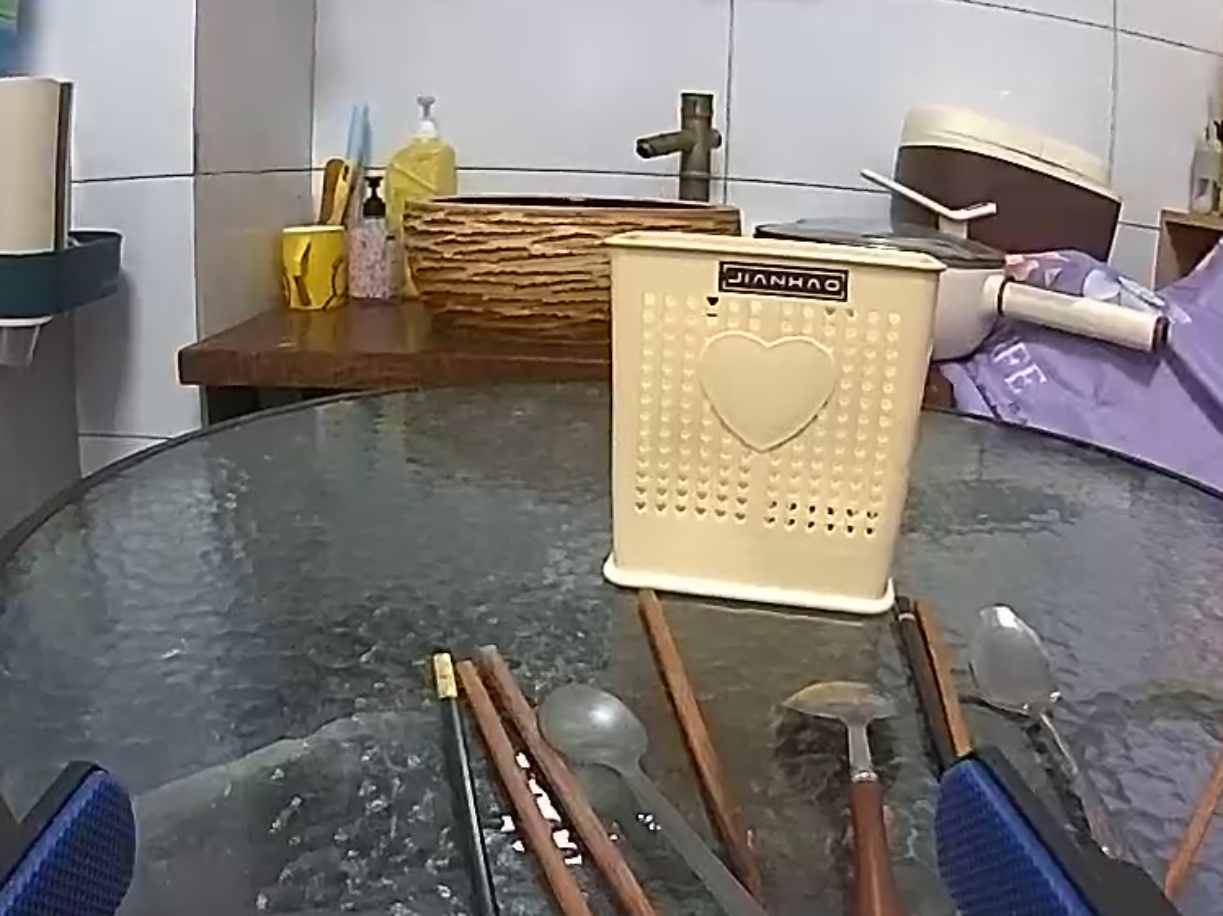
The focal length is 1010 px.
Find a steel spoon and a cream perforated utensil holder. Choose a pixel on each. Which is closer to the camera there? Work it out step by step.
Steel spoon: pixel (1014, 676), depth: about 35.1 cm
Cream perforated utensil holder: pixel (769, 368), depth: about 41.1 cm
Depths: 35.1 < 41.1
Closer to the camera: steel spoon
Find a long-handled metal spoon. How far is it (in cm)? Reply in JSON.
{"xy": [598, 729], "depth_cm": 32.0}
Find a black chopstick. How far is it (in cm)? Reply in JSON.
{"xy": [443, 670], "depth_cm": 36.5}
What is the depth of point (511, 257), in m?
1.00
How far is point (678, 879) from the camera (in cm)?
26.5
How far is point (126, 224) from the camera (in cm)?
104.2
